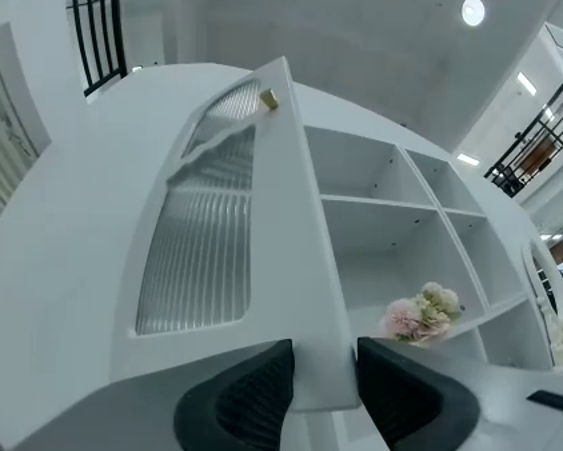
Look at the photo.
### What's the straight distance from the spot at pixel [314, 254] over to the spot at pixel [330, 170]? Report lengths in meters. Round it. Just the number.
0.70

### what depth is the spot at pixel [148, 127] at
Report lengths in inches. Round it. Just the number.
39

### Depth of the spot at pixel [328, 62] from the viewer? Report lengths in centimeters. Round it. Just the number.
380

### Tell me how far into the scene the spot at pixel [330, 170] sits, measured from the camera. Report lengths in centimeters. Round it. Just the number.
76

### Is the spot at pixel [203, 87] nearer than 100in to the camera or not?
yes

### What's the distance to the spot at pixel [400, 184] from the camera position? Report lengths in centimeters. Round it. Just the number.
64

